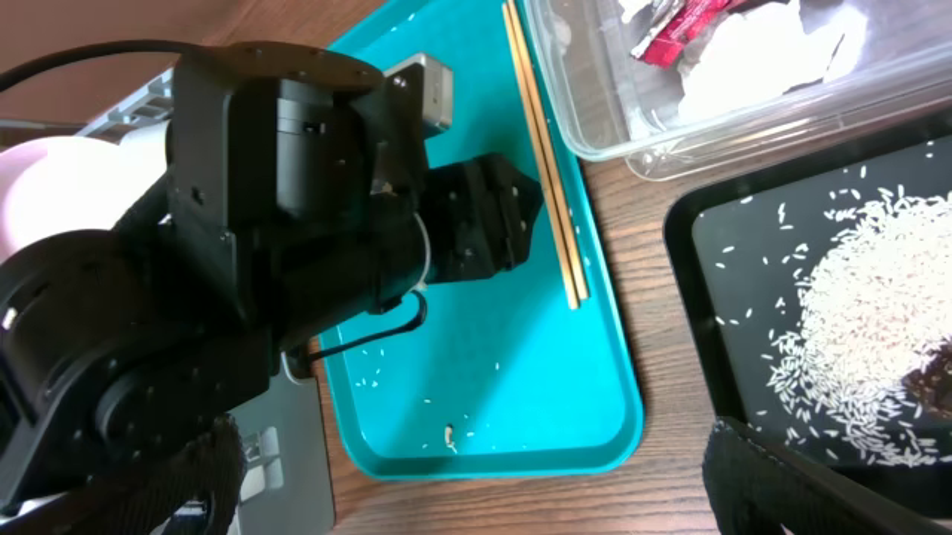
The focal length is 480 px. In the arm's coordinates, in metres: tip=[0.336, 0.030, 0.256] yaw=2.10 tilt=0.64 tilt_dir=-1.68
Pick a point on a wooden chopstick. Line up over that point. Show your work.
Wooden chopstick: at (563, 222)
Going straight down, the gripper lands at: (678, 297)
Offset right in the image ≈ -0.080 m
Offset up in the image ≈ 0.051 m
Image right, in the arm's axes = (cos(yaw), sin(yaw)) = (cos(2.10), sin(2.10)) = (-0.505, 0.863)
Image up, in the arm's axes = (-sin(yaw), cos(yaw)) = (-0.863, -0.505)
Move = offset right × image right + offset up × image up = -0.080 × (-0.505, 0.863) + 0.051 × (-0.863, -0.505) = (-0.004, -0.095) m
Goal = tip + move = (0.336, 0.030) + (-0.004, -0.095) = (0.332, -0.065) m
Length of the move = √((-0.004)² + (-0.095)²) = 0.095 m
Already lined up (within 0.02 m)? 0.095 ≥ 0.02, so no
